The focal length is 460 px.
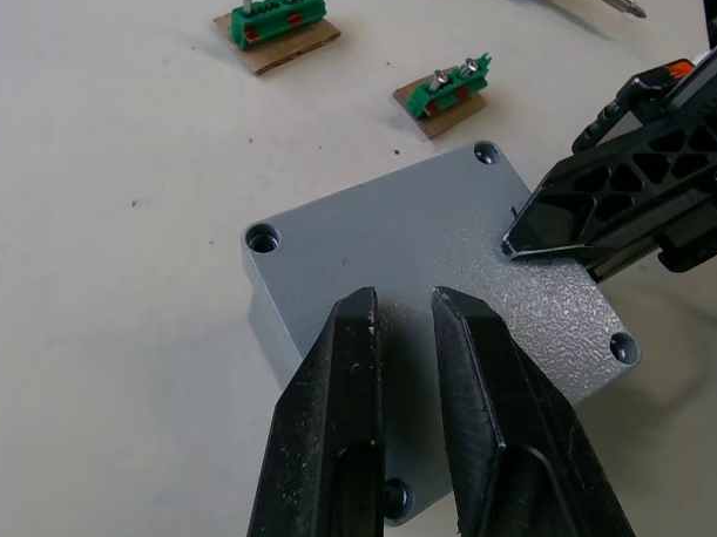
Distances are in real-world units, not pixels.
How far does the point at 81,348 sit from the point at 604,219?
0.147 m

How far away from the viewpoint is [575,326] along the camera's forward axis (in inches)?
4.51

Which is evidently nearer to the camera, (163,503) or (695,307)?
(163,503)

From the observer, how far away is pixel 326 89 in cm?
19.1

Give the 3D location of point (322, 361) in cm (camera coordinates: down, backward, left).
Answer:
(1.5, -7.3, 0.6)

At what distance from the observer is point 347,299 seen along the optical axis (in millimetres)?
89

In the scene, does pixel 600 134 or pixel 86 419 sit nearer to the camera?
pixel 86 419

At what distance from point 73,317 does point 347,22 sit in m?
0.167

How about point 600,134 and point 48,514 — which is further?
point 600,134

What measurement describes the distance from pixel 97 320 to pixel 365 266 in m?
0.079

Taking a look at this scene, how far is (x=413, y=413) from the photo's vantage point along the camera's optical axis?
0.312ft

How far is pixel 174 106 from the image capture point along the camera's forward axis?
163 mm

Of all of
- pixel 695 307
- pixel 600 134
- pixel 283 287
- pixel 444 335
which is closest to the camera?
pixel 444 335

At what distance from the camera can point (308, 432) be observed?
6.3 centimetres

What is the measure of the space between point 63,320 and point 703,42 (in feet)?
1.376

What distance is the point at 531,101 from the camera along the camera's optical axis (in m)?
0.232

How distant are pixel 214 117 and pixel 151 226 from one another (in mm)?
49

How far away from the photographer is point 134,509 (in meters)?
0.118

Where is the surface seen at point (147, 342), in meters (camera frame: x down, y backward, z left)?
(0.021, -0.132, 0.061)

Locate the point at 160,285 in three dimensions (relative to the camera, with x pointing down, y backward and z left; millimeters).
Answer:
(5, -138, 60)

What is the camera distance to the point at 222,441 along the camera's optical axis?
13.0 centimetres

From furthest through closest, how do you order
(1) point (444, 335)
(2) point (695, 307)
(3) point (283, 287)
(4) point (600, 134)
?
(2) point (695, 307) → (4) point (600, 134) → (3) point (283, 287) → (1) point (444, 335)

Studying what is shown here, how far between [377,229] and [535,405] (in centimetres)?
6.5
